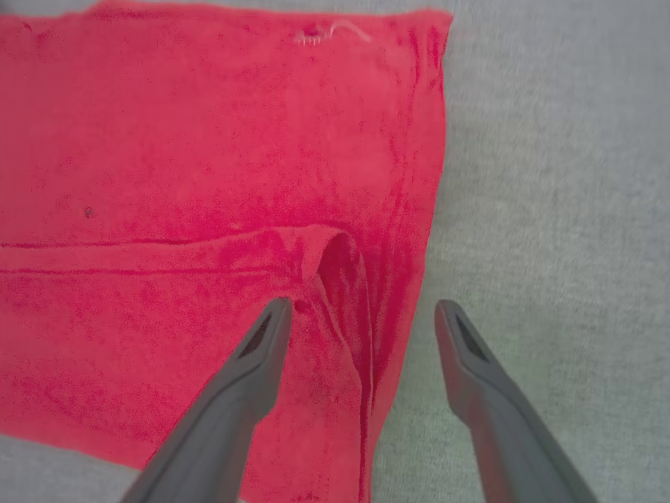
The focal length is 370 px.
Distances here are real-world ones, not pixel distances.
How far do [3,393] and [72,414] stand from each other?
0.035 m

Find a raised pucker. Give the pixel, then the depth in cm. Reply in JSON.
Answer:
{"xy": [335, 260], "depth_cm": 14.8}

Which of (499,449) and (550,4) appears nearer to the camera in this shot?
(499,449)

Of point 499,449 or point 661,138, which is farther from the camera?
point 661,138

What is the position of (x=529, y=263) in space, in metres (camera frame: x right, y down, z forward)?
(0.080, 0.005, 0.147)

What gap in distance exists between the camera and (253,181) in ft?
0.539

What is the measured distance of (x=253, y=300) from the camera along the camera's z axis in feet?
0.502

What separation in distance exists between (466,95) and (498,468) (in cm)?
15.5

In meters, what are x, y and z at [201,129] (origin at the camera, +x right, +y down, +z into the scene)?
(-0.062, -0.056, 0.172)

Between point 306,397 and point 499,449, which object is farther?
point 306,397

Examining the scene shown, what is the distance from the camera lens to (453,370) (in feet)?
0.285

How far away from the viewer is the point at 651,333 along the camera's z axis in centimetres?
13.7

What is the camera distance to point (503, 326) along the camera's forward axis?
0.144 m

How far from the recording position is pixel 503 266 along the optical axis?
0.148 metres

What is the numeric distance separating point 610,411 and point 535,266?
0.200 feet

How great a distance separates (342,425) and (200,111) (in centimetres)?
15.1

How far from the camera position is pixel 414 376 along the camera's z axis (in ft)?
0.474

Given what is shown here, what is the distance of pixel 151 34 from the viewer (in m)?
0.184
